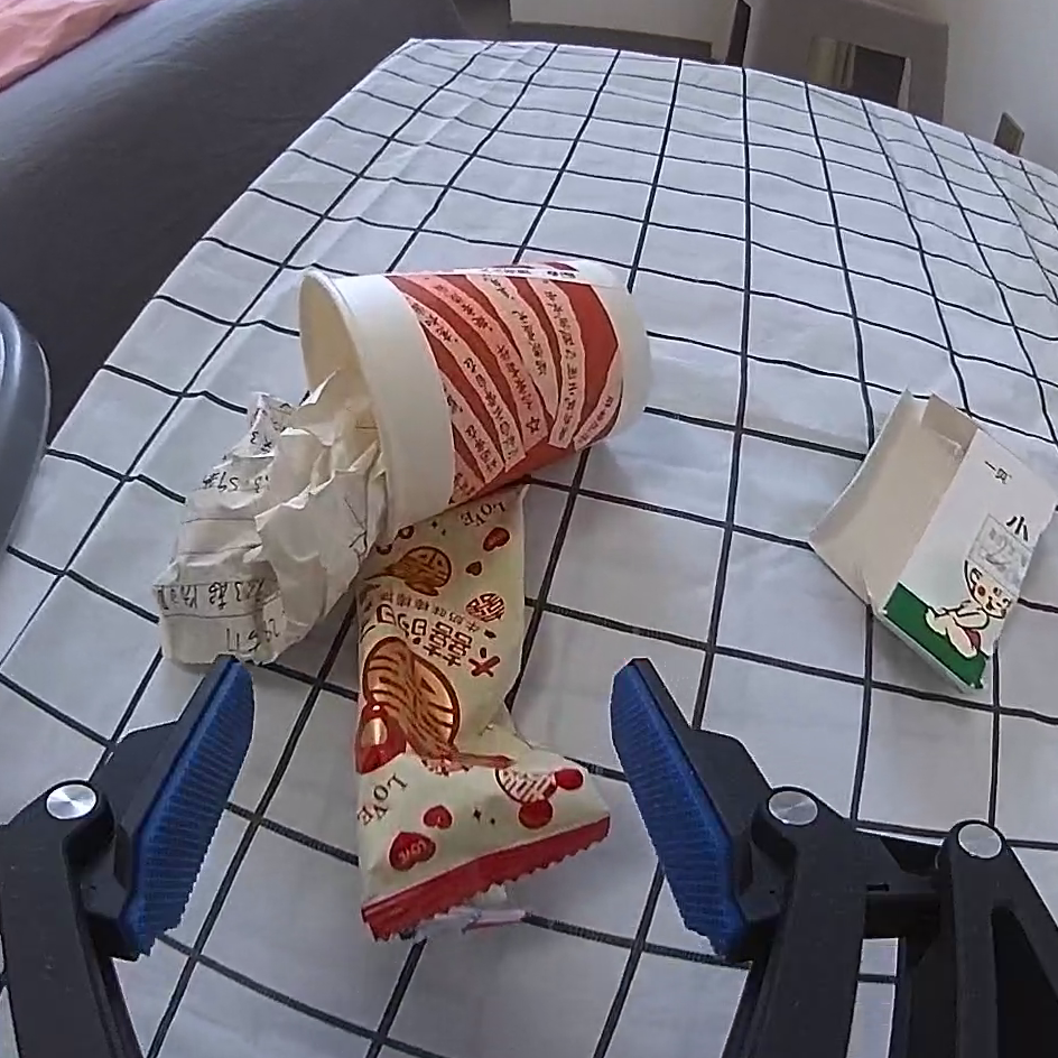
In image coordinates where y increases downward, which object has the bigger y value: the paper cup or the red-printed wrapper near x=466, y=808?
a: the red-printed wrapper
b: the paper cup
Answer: a: the red-printed wrapper
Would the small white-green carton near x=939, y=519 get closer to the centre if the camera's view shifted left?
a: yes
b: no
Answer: b: no
